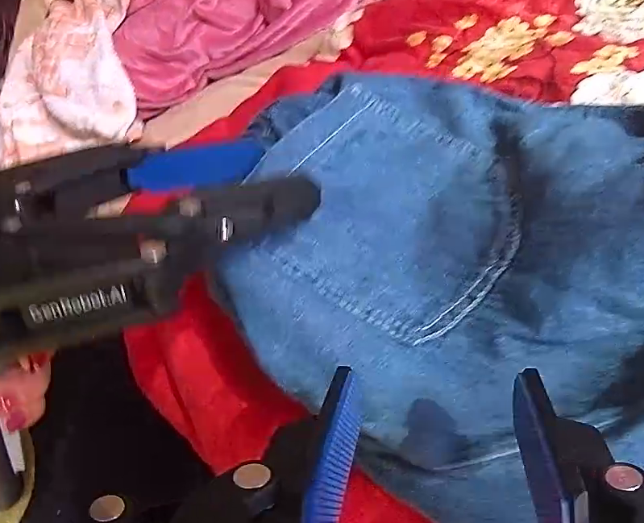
Operator: Estimate the distance from the camera to point (334,180). (in mm) Answer in JSON.
Robot: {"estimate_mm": 224}
Operator: How far from the camera would you say point (54,116) is? (in mm) Answer in JSON.
Robot: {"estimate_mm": 606}
Operator: Distance of point (291,246) from the lens? (in mm) Answer in JSON.
Robot: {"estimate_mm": 206}
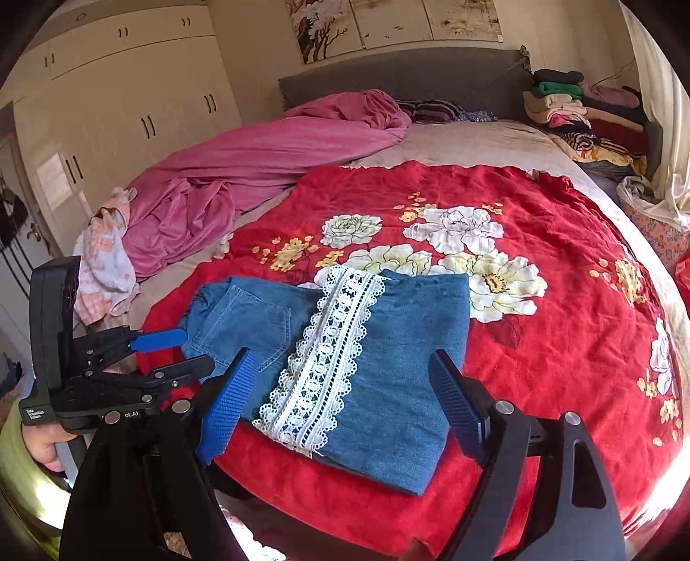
Operator: Estimate the distance from the camera to point (514,103). (in mm) Answer in JSON.
Robot: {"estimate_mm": 1309}
Operator: How far from the camera would you say point (478,90) is? (in mm) Answer in JSON.
Robot: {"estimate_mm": 1370}
Operator: Distance of point (528,239) from the lens? (in mm) Answer in JSON.
Robot: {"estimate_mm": 358}
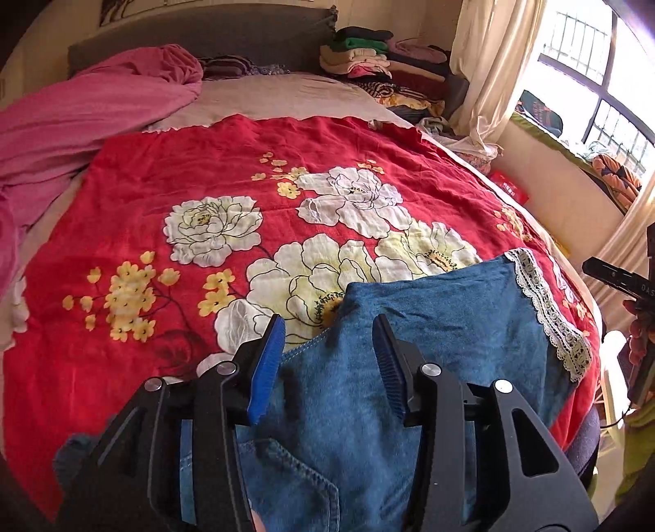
Operator: Estimate the distance from the camera to point (468,397). (in mm) Answer in JSON.
Robot: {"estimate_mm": 64}
Operator: How far from the camera would you say point (127,240) is? (in mm) Answer in JSON.
Robot: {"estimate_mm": 210}
Operator: Distance of point (249,410) from the lens? (in mm) Answer in JSON.
Robot: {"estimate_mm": 63}
